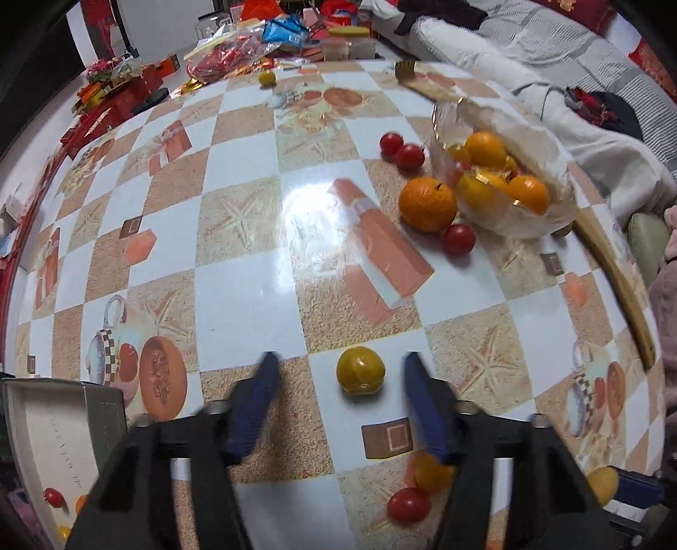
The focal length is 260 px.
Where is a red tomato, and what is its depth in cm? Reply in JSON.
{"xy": [410, 504], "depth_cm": 8.8}
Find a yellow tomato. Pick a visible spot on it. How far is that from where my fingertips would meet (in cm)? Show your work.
Where the fingertips would meet: at (340, 356), depth ≈ 13.1 cm
Yellow tomato: at (360, 369), depth ≈ 11.2 cm
Ahead = object depth - fingertip depth = 11.2 - 13.1 = -1.9 cm
Right of the fingertips ≈ 0.9 cm
Down from the fingertips ≈ 0.1 cm
Distance = sqrt(ahead^2 + right^2 + down^2) = sqrt((-1.9)^2 + 0.9^2 + 0.1^2) = 2.1 cm
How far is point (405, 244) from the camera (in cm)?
15.8
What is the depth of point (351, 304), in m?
0.143
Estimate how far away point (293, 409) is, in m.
0.122
